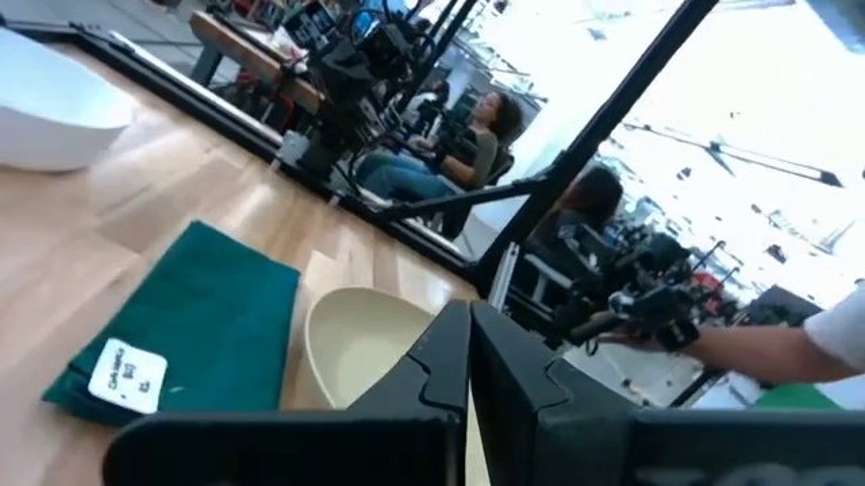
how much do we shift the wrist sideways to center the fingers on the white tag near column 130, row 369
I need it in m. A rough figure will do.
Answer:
left: 0.19
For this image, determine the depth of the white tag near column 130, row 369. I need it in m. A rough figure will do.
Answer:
0.25
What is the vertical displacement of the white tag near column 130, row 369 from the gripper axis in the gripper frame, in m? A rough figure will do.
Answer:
down: 0.10
